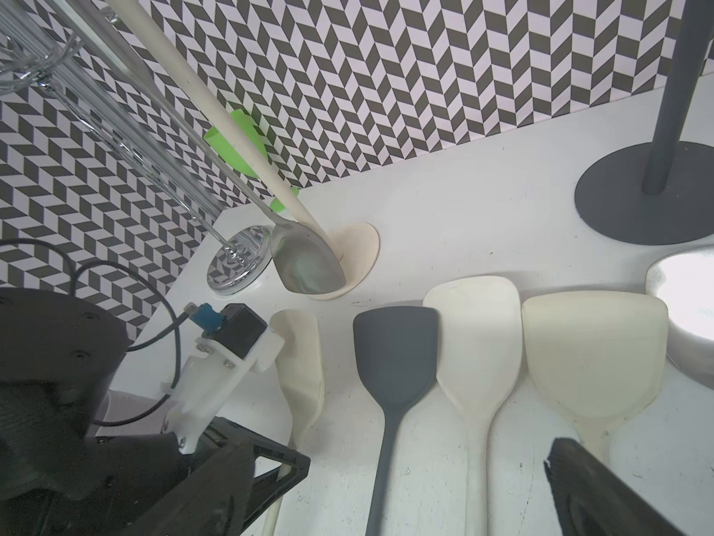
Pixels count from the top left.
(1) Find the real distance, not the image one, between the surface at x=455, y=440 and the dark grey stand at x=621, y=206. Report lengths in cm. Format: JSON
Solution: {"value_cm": 27.2}
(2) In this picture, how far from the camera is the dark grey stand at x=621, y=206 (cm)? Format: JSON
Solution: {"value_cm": 28.5}
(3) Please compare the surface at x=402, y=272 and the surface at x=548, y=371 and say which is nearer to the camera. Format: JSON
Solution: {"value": "surface at x=548, y=371"}
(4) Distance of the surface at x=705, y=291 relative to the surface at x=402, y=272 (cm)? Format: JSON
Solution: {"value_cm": 27.3}
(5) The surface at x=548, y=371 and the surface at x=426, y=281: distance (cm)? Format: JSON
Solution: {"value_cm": 16.1}
